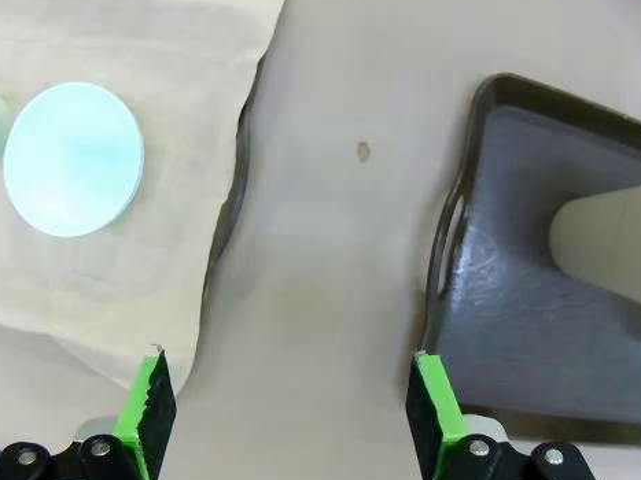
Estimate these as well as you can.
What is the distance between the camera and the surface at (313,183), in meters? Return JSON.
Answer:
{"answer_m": 0.390}
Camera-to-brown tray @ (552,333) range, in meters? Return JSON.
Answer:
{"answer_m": 0.398}
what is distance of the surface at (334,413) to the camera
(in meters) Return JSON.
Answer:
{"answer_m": 0.402}
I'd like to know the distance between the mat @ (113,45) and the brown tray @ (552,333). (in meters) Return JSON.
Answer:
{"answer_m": 0.448}
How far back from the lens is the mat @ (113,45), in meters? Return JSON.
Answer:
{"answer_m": 0.370}
